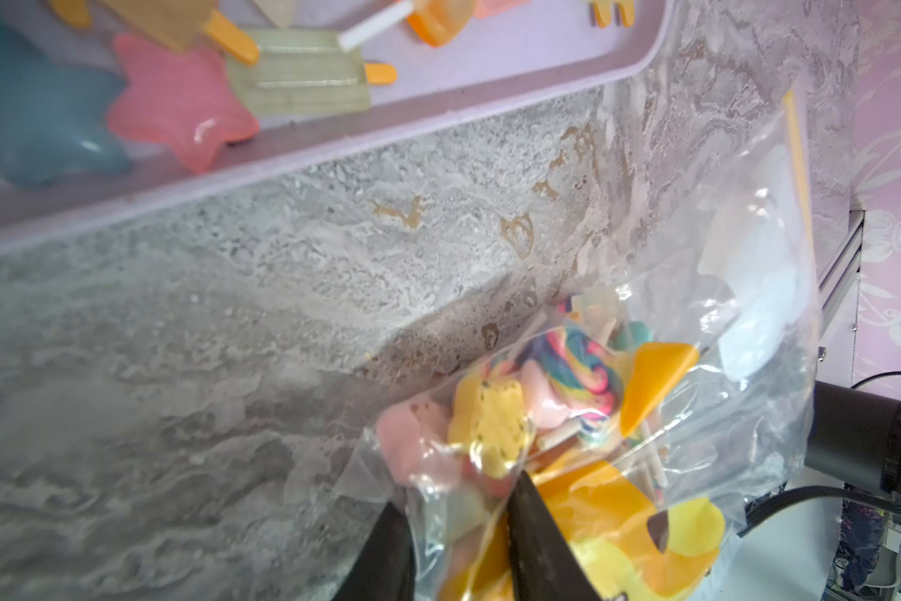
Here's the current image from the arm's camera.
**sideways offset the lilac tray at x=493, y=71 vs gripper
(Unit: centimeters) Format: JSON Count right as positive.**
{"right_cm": 0.8}

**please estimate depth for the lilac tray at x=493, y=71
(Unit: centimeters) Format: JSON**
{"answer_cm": 10.0}

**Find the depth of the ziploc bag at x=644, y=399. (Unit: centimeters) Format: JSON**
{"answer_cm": 9.4}

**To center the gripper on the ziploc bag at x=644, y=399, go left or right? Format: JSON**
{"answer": "right"}

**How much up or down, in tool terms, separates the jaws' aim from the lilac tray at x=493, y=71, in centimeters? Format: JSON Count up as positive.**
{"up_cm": 9.8}

